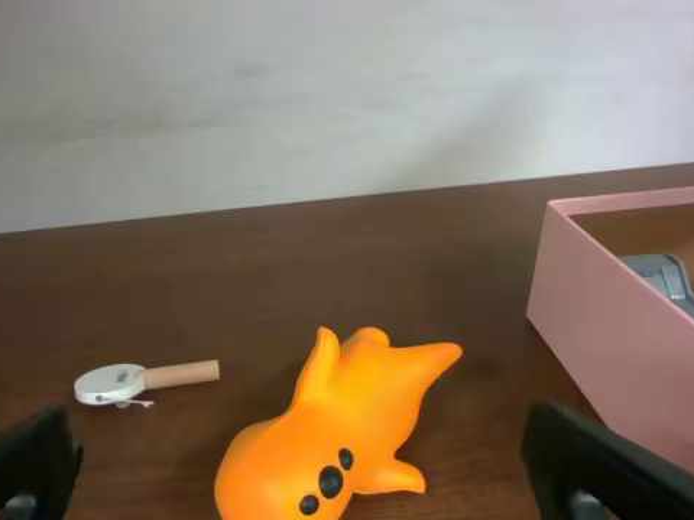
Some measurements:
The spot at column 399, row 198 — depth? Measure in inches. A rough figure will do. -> roughly 24 in
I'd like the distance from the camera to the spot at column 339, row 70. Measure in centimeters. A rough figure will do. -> roughly 55 cm
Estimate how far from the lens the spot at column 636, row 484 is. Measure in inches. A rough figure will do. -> roughly 3 in
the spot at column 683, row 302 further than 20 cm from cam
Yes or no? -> yes
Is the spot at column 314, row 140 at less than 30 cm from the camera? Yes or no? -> no
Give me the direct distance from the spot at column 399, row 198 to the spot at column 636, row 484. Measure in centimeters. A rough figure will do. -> roughly 55 cm
